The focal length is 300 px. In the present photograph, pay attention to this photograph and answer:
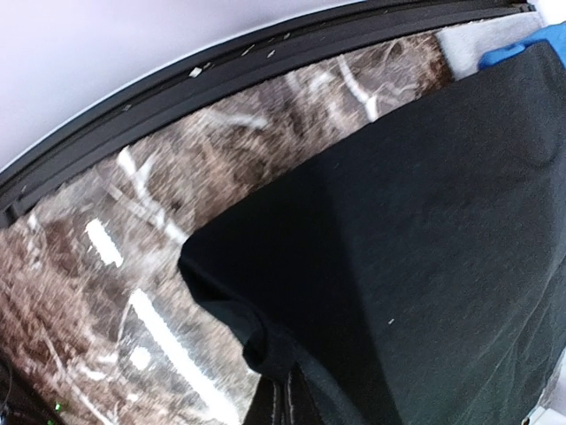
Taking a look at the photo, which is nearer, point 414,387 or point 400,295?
point 400,295

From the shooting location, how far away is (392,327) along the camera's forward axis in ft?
0.757

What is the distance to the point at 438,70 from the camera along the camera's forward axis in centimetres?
21.1

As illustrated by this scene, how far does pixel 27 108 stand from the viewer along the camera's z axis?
0.558 ft

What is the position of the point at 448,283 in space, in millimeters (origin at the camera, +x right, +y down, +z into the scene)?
(152, 61, 232)

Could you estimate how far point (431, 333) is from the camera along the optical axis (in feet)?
0.789

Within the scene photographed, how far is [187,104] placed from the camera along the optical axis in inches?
7.61

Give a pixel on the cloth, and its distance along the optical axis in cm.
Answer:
(424, 230), 21.9 cm

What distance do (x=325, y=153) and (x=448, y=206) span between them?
0.376ft

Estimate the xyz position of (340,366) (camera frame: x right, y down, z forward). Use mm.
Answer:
(54, 127, 228)

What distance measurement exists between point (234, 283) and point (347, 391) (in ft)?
0.502

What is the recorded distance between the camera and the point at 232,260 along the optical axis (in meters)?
0.194

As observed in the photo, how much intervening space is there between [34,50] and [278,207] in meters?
0.231

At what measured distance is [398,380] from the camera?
9.78 inches

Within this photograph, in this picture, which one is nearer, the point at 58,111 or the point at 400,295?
the point at 58,111

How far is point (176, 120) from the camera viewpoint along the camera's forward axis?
0.180 m

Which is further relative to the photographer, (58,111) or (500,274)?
(500,274)

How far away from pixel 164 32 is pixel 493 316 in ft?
1.311
